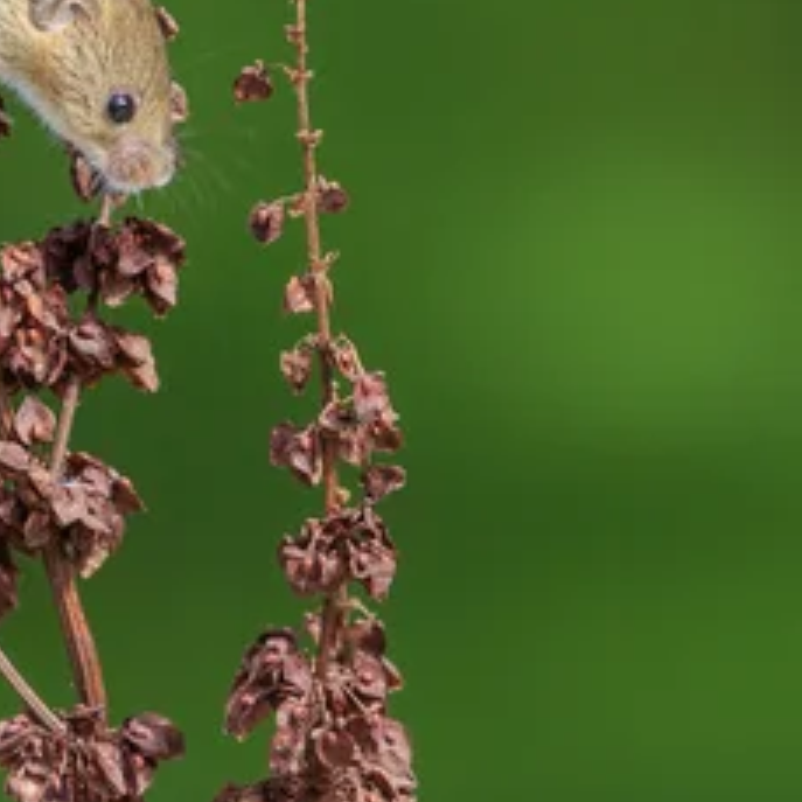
Query: distance camera the dried flower cluster at pixel (78, 765)
Report lengths in inches. Answer in a sentence.
Result: It's roughly 13.9in from the lens.
